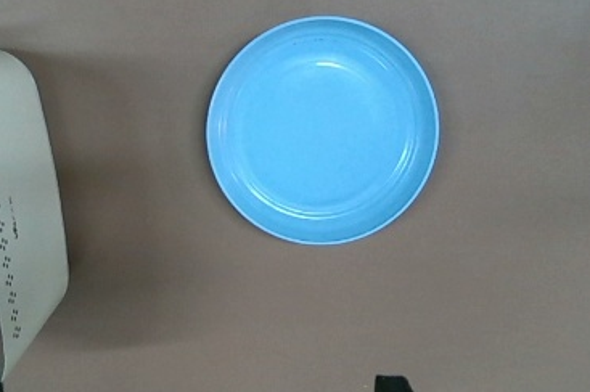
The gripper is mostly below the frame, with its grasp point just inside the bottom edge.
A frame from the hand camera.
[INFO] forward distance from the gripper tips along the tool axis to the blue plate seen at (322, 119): 38.8 cm
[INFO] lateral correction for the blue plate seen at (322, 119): right
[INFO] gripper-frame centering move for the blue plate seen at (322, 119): right 8.7 cm and up 5.9 cm
